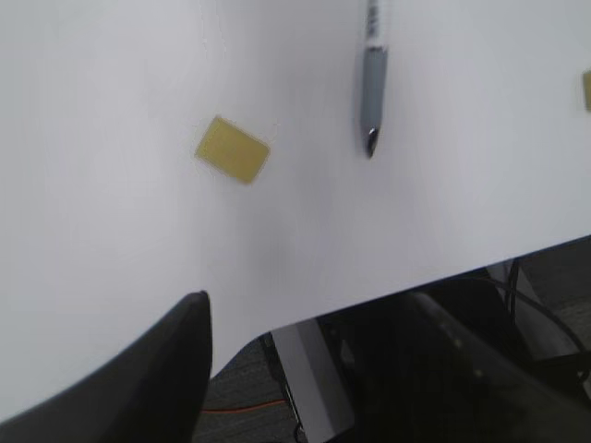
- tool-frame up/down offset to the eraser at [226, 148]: 2.2 cm up
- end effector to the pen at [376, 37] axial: 13.2 cm
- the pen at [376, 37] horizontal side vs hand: Right
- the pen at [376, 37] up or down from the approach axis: Up
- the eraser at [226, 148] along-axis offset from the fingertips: 12.1 cm
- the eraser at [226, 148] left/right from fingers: 3.8 cm to the left
